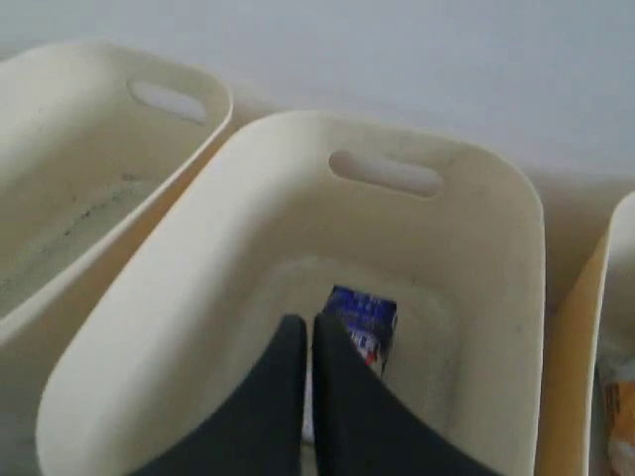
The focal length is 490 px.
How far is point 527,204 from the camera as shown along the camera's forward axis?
0.252m

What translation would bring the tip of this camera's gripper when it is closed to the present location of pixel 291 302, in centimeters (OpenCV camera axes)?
(-1.7, 3.0, 23.3)

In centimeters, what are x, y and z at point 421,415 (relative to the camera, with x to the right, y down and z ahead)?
(6.5, 12.2, 30.3)

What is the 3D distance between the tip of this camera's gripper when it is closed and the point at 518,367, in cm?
11.7

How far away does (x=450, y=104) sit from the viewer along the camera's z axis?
28.4cm

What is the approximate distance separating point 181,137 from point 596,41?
0.285m

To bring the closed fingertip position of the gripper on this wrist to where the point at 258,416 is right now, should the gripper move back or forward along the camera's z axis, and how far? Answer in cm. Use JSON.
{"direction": "back", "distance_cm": 4.6}

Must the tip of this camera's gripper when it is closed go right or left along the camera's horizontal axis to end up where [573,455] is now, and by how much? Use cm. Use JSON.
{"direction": "right", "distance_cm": 9.0}

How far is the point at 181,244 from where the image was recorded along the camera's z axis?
256 millimetres

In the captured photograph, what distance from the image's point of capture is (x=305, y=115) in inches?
12.06

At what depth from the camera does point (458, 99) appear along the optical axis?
0.280m

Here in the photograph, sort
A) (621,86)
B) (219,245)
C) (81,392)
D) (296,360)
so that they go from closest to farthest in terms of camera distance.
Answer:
(296,360) < (81,392) < (621,86) < (219,245)

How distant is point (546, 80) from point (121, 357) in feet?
0.803

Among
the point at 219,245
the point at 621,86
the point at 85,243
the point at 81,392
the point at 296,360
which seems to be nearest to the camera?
the point at 296,360

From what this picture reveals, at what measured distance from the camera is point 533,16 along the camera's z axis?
23.1 centimetres

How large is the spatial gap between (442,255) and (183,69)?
218 millimetres

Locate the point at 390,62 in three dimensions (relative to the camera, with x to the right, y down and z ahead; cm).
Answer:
(4.3, -8.8, 28.0)

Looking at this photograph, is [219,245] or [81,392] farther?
[219,245]

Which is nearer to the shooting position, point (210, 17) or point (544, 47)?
point (544, 47)

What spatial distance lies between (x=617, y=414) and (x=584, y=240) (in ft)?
0.350

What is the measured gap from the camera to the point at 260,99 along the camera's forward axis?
1.113 feet

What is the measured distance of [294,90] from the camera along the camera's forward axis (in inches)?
12.75

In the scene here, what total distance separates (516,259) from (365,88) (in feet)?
0.438

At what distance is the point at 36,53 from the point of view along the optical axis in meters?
0.345

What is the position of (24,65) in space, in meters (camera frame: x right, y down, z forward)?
(-0.202, -0.105, 0.343)

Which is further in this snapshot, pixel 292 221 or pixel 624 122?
pixel 292 221

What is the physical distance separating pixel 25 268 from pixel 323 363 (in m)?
0.360
